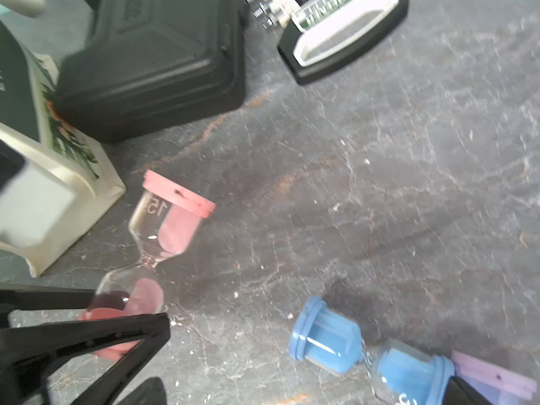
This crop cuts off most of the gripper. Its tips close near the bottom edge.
**Question:** What's the along-axis gap between the gripper tips and the black case at (155, 74)?
**Answer:** 0.234 meters

**Question:** Align with the black case at (155, 74): left or right?
**Answer:** left

